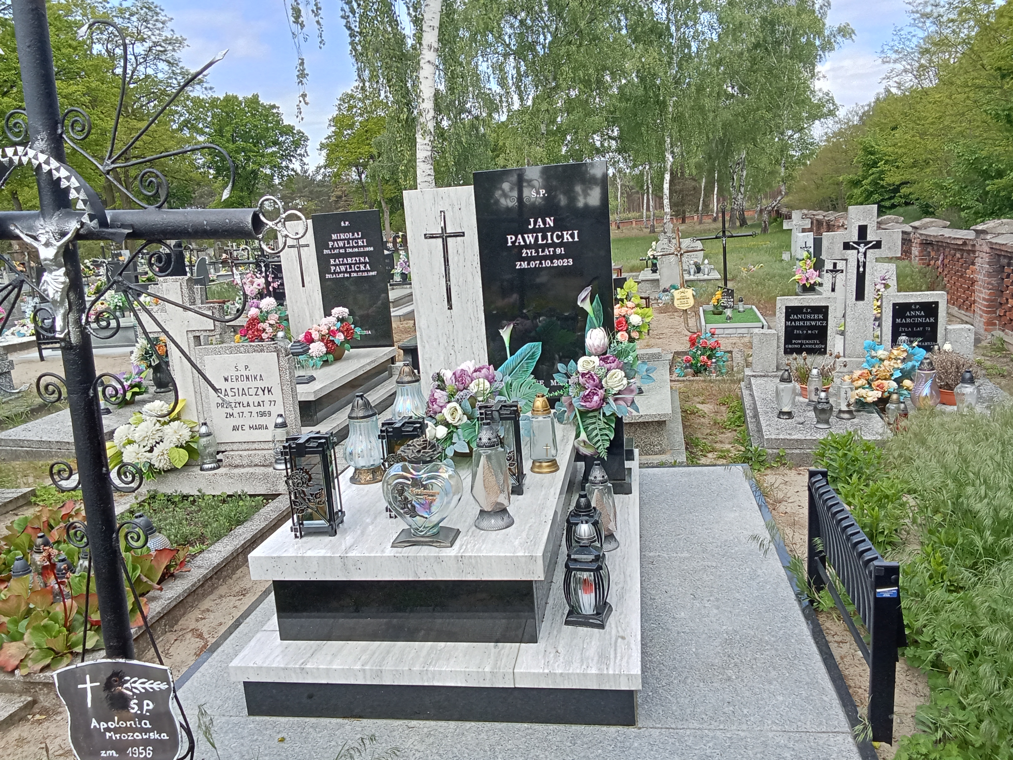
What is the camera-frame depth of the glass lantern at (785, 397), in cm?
455.0
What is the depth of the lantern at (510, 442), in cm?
298.3
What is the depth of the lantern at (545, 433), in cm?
303.6
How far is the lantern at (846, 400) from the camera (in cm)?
472.8
